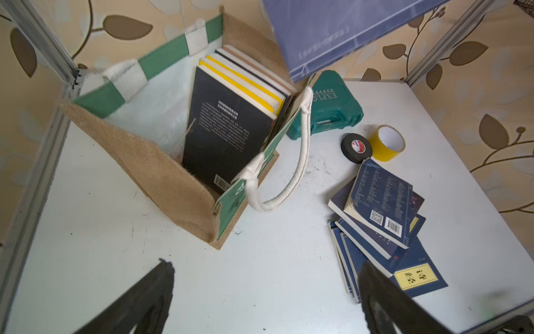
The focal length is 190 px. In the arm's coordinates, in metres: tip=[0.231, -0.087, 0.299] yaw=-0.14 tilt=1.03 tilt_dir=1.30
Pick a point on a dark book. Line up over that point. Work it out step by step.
Dark book: pixel (230, 123)
Where the gripper would land: (231, 283)
Offset right in the picture ≈ -0.031 m
Offset up in the picture ≈ 0.208 m
Picture right, in the arm's axes = (cos(yaw), sin(yaw)) = (cos(-0.14), sin(-0.14)) = (0.990, -0.140)
Picture up, in the arm's axes = (-sin(yaw), cos(yaw)) = (0.140, 0.990)
Move = offset right × picture right + offset up × picture up = -0.031 × (0.990, -0.140) + 0.208 × (0.140, 0.990) = (-0.002, 0.210) m
Goal = tip + move = (0.231, -0.087) + (-0.002, 0.210) = (0.229, 0.123) m
Distance to move = √((-0.002)² + 0.210²) = 0.210 m
Lined up already (within 0.02 m)? 0.210 ≥ 0.02, so no
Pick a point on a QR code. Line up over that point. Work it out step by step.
QR code: pixel (377, 217)
Where the gripper would land: (231, 283)
Offset right in the picture ≈ 0.285 m
Offset up in the picture ≈ 0.111 m
Picture right, in the arm's axes = (cos(yaw), sin(yaw)) = (cos(-0.14), sin(-0.14)) = (0.990, -0.140)
Picture up, in the arm's axes = (-sin(yaw), cos(yaw)) = (0.140, 0.990)
Move = offset right × picture right + offset up × picture up = 0.285 × (0.990, -0.140) + 0.111 × (0.140, 0.990) = (0.298, 0.070) m
Goal = tip + move = (0.231, -0.087) + (0.298, 0.070) = (0.529, -0.017) m
Distance to move = √(0.298² + 0.070²) = 0.306 m
Lined up already (within 0.02 m)? 0.306 ≥ 0.02, so no
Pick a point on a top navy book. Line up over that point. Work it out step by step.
Top navy book: pixel (321, 29)
Where the gripper would land: (231, 283)
Offset right in the picture ≈ 0.049 m
Offset up in the picture ≈ 0.193 m
Picture right, in the arm's axes = (cos(yaw), sin(yaw)) = (cos(-0.14), sin(-0.14)) = (0.990, -0.140)
Picture up, in the arm's axes = (-sin(yaw), cos(yaw)) = (0.140, 0.990)
Move = offset right × picture right + offset up × picture up = 0.049 × (0.990, -0.140) + 0.193 × (0.140, 0.990) = (0.076, 0.184) m
Goal = tip + move = (0.231, -0.087) + (0.076, 0.184) = (0.307, 0.097) m
Distance to move = √(0.076² + 0.184²) = 0.199 m
Lined up already (within 0.02 m)? 0.199 ≥ 0.02, so no
